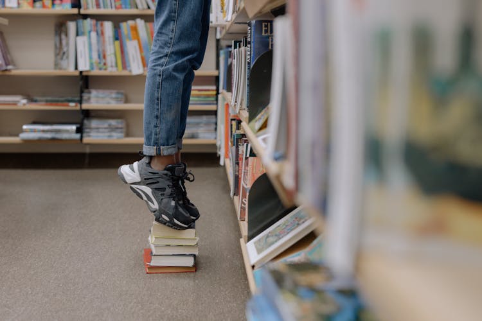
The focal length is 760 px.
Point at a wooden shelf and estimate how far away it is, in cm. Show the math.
Position in the image: (130, 74)
Edges: (82, 72), (218, 72)
Apparent size = 218 - 82 = 136 px
Actual size ≈ 74.8 cm
Distance from the camera = focal length × actual size / apparent size = 760 × 74.8 / 136 = 418.0 cm
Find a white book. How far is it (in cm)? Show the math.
Position in the image: (279, 237)
Edges: (249, 258), (309, 215)
Apparent size = √((309 - 249)² + (258 - 215)²) = 74 px
Actual size ≈ 23.3 cm
Distance from the camera = focal length × actual size / apparent size = 760 × 23.3 / 74 = 239.3 cm
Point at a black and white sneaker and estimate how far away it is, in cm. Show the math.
Position in the image: (159, 191)
Edges: (133, 163), (192, 227)
Apparent size = √((192 - 133)² + (227 - 163)²) = 87 px
Actual size ≈ 30.4 cm
Distance from the camera = focal length × actual size / apparent size = 760 × 30.4 / 87 = 265.6 cm
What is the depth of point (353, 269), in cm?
172.7
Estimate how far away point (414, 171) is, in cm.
170.3
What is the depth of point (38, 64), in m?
4.349
